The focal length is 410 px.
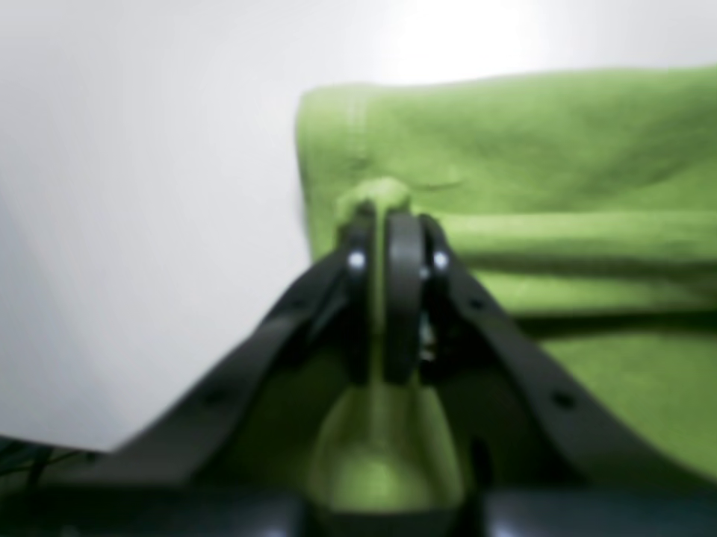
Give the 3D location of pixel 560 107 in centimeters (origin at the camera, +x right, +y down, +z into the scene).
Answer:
(6.9, -5.5, 13.3)

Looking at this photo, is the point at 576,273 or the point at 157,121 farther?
the point at 157,121

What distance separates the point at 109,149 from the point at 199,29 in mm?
65

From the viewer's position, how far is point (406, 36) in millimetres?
162

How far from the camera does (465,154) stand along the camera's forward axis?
14.2cm

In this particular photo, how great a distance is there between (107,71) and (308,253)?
0.416 ft

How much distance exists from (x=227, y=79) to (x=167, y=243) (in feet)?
0.242

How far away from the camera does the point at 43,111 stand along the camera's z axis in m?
0.195

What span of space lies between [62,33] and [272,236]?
0.472 feet

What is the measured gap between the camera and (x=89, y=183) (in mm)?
186

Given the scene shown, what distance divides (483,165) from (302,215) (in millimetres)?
72

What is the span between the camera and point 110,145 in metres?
0.186

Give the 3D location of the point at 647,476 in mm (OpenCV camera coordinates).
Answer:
(36, 26, 47)

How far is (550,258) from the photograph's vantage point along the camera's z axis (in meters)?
0.129

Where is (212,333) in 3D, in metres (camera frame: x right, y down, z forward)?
(-0.058, 0.026, 0.168)

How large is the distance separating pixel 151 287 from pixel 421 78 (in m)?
0.139

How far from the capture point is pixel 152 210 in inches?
7.02

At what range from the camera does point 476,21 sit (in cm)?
15.6

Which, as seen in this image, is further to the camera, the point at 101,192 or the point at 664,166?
the point at 101,192

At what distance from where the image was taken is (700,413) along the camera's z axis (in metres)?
0.128
